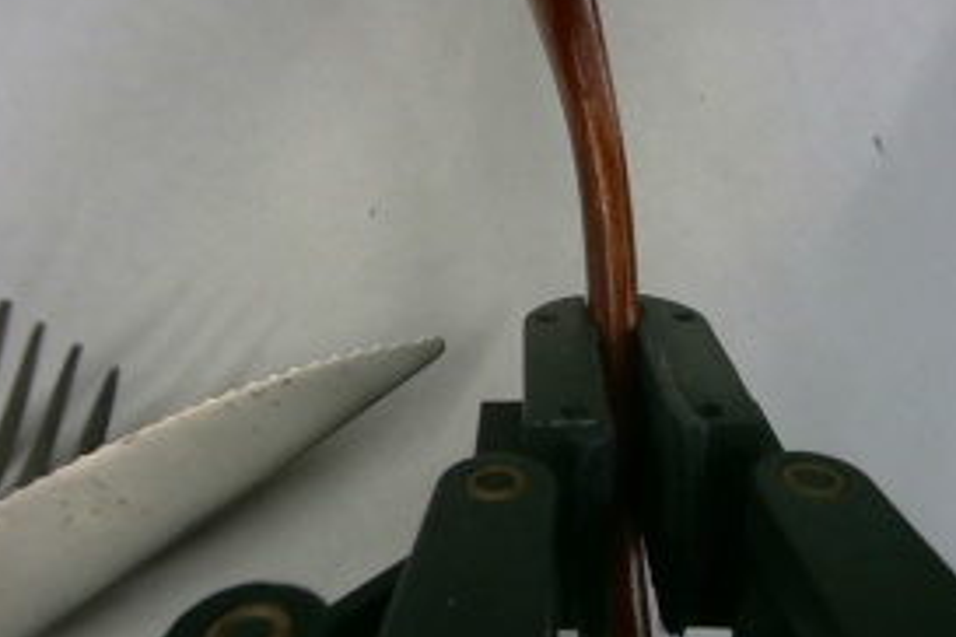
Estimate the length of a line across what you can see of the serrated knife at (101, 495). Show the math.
True size: about 1.6 cm
Edge pixels: (79, 458), (140, 560)
Size in pixels = sqrt((140 - 79)^2 + (560 - 458)^2) = 119 px
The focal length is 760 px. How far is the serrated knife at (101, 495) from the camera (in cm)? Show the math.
Depth = focal length * true size / size in pixels = 760 * 1.6 / 119 = 10.2 cm
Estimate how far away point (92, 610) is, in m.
0.116
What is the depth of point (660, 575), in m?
0.083
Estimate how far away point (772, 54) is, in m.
0.149
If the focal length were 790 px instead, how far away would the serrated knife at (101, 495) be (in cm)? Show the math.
Depth = focal length * true size / size in pixels = 790 * 1.6 / 119 = 10.6 cm
